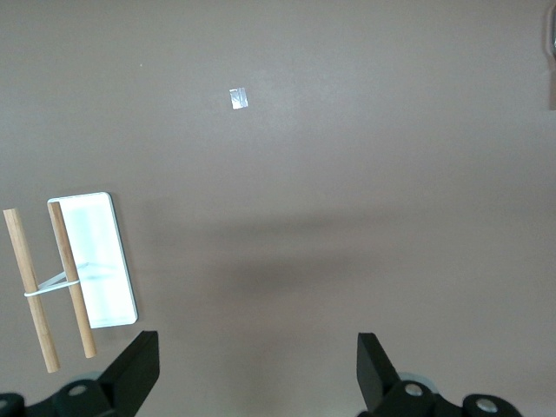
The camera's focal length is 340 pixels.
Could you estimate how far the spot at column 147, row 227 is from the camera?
579 mm
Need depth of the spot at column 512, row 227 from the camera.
575 mm
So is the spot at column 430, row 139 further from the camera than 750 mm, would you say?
no
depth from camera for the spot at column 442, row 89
534 mm
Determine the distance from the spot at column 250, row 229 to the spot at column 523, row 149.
472 mm
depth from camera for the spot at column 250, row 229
579 mm
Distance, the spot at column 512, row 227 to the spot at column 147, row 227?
630 mm
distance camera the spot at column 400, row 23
517 mm
